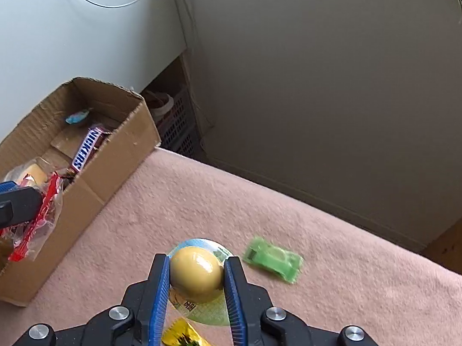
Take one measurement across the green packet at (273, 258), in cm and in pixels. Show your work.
True size ≈ 2.2 cm
Endpoints: (268, 270), (279, 246)
Size in pixels = √((279 − 268)² + (270 − 246)²) = 26 px
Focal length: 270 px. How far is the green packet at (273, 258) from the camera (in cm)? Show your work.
Depth = focal length × true size ÷ size in pixels = 270 × 2.2 ÷ 26 = 22.8 cm
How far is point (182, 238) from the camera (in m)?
0.237
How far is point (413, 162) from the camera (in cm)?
51.5
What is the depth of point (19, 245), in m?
0.126
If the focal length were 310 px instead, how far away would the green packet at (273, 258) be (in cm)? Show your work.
Depth = focal length × true size ÷ size in pixels = 310 × 2.2 ÷ 26 = 26.2 cm
